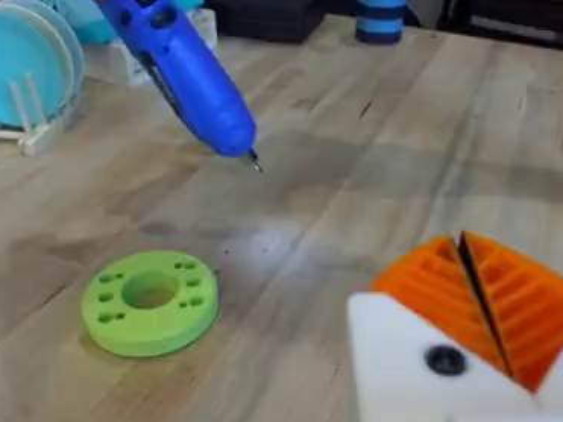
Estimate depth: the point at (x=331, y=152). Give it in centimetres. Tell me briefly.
The camera sees the point at (x=331, y=152) at a depth of 58.5 cm.

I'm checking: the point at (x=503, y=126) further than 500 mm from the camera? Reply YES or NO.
YES

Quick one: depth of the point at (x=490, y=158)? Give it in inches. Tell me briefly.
In camera coordinates, the point at (x=490, y=158) has a depth of 22.5 in.

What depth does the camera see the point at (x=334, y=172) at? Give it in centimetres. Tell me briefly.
The estimated depth of the point at (x=334, y=172) from the camera is 55.4 cm.

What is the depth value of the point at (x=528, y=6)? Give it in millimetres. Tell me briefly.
The distance between the lens and the point at (x=528, y=6) is 1652 mm.

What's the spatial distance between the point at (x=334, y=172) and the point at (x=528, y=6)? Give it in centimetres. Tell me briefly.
distance from the point at (x=334, y=172) to the point at (x=528, y=6) is roughly 143.4 cm

